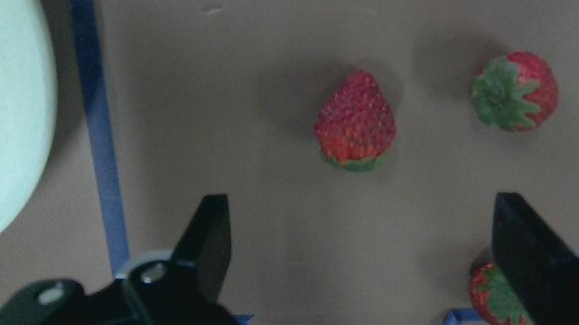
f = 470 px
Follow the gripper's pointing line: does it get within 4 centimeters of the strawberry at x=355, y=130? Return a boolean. True
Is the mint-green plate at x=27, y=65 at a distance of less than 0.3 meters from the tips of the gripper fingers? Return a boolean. True
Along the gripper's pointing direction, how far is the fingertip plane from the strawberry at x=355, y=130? About 23 millimeters
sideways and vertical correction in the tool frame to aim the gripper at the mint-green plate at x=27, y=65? 123 millimeters left, 46 millimeters up
